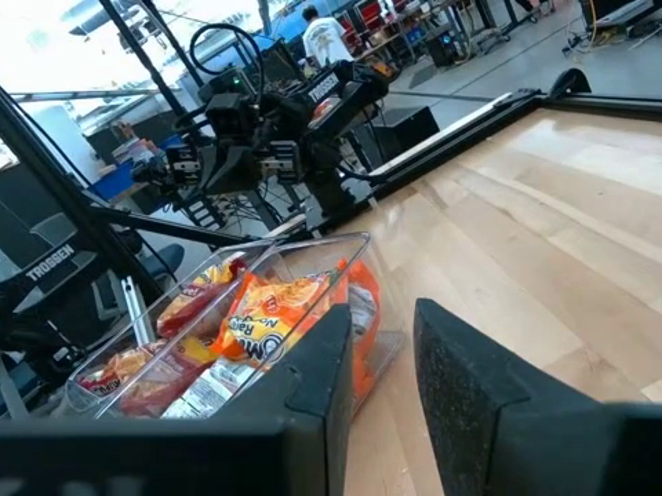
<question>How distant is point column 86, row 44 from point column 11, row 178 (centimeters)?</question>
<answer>144.7cm</answer>
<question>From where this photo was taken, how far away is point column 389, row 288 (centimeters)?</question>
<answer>47.5cm</answer>
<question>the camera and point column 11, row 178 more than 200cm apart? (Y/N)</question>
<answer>Y</answer>
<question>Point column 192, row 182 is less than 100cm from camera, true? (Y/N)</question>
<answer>Y</answer>
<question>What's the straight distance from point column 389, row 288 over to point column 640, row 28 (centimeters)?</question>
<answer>375.1cm</answer>
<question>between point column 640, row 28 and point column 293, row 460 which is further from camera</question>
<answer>point column 640, row 28</answer>
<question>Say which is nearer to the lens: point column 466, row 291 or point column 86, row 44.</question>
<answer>point column 466, row 291</answer>
